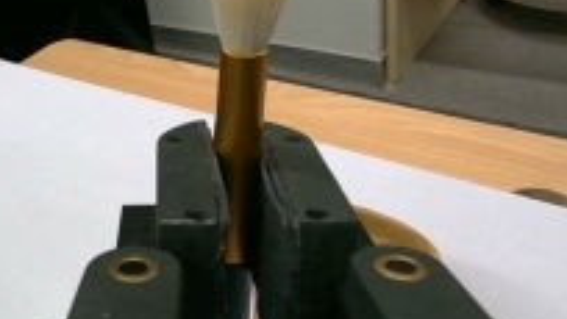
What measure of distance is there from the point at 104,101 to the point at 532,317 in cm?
37.9

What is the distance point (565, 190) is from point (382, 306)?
0.395 metres

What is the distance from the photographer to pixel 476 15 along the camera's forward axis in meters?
1.941

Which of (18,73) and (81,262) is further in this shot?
(18,73)

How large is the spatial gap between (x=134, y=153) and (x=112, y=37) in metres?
1.266

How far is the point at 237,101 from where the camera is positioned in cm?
9.4

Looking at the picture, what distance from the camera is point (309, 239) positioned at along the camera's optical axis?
3.13 inches

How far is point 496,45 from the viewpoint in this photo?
1.777 metres

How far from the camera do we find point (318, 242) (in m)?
0.080

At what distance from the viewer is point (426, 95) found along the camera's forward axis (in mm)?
1611

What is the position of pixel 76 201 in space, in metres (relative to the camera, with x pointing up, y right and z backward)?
(-0.031, -0.151, -0.425)

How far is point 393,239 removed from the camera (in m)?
0.282

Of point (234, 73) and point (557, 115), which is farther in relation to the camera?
point (557, 115)

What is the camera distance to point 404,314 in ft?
0.215

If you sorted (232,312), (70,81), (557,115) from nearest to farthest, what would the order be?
1. (232,312)
2. (70,81)
3. (557,115)

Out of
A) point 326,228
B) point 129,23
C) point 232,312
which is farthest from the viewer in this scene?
point 129,23

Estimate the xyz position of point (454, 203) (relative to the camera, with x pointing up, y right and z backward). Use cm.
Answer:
(-2.7, 10.2, -39.7)

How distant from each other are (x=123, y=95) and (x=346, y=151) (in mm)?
218

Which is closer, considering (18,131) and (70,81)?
(18,131)

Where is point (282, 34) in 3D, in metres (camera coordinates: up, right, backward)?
(0.352, -0.009, -1.712)

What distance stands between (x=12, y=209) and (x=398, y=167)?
277 millimetres

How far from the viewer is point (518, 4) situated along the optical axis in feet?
6.393

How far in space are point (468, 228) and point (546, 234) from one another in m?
0.040
